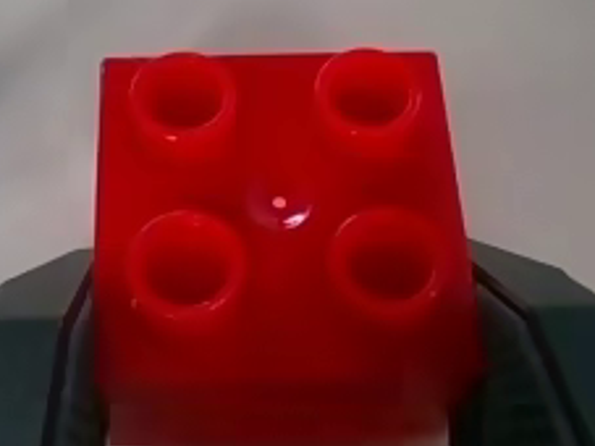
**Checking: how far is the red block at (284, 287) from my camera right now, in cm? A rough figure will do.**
about 8 cm

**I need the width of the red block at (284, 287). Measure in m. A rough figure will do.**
about 0.03 m

